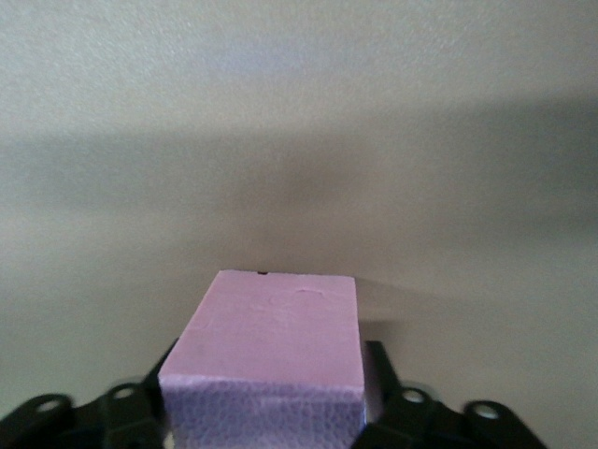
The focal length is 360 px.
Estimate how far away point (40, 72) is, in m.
0.13
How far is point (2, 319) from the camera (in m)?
0.18
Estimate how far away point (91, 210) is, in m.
0.15
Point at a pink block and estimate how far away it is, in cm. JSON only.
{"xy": [263, 371], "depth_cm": 10.3}
